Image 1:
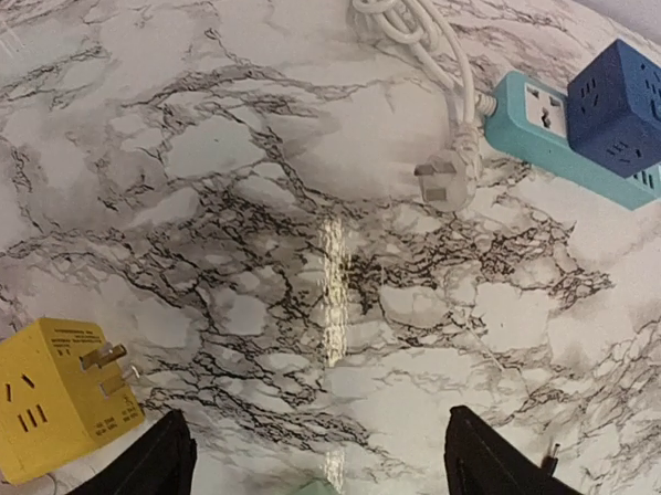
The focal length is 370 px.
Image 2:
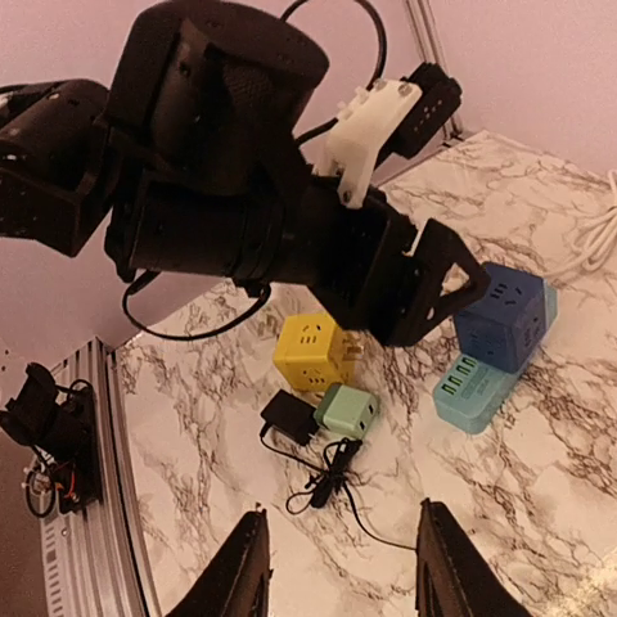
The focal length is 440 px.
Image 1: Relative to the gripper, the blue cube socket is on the right.
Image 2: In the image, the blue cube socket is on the right.
